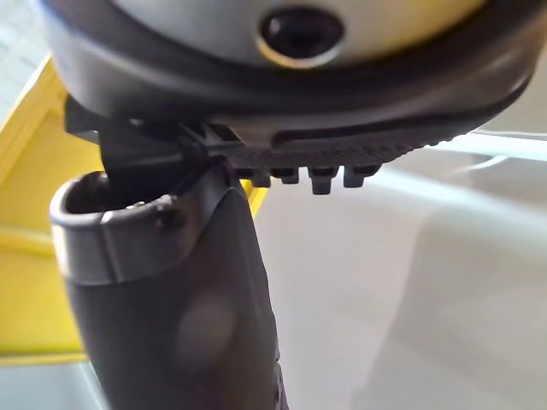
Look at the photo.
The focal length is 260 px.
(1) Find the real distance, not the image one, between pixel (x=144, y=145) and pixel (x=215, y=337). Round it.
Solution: 2 inches
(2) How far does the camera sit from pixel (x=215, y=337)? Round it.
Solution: 3 inches
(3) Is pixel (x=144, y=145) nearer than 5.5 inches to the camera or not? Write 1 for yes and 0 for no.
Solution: 1
